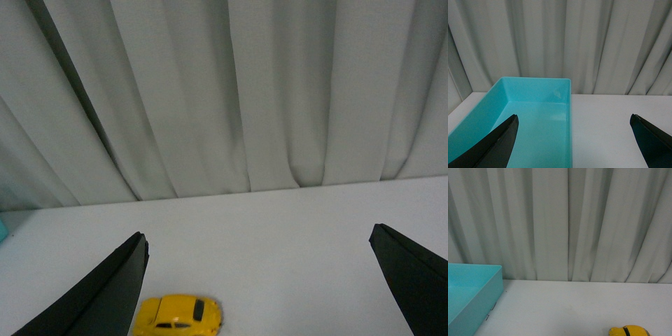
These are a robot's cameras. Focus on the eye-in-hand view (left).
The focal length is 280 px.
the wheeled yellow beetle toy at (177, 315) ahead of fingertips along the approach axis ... 112 mm.
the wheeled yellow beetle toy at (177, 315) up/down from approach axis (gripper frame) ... 225 mm down.
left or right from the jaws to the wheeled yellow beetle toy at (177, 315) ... Left.
